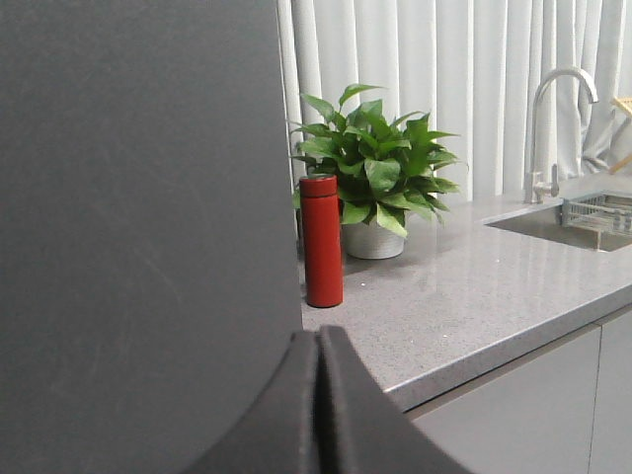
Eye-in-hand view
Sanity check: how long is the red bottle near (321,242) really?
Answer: It's about 227 millimeters long.
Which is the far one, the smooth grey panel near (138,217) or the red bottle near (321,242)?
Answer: I think the red bottle.
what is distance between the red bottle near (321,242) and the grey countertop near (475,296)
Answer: I get 281 millimeters.
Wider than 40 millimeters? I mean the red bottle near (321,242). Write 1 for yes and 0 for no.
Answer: 1
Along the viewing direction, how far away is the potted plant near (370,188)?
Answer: Estimated at 899 millimeters.
